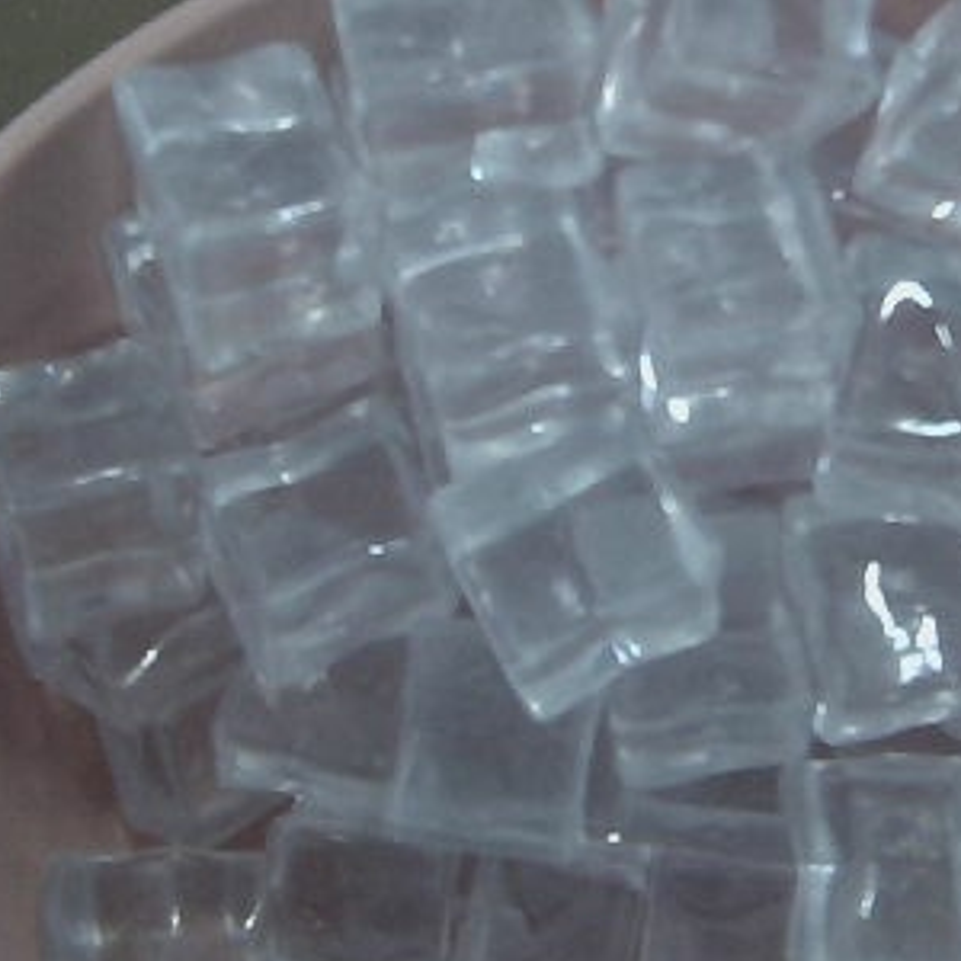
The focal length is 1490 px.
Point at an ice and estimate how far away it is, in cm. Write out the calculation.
Pixel: (741, 30)
Edge pixels: (605, 20), (868, 27)
Size in the image = √((868 - 605)² + (27 - 20)²) = 263 px
Physical size ≈ 2.6 cm
Depth = focal length · physical size / size in the image = 1490 · 2.6 / 263 = 14.7 cm
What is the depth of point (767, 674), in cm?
16.2
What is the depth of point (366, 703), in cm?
16.8
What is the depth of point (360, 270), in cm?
15.2
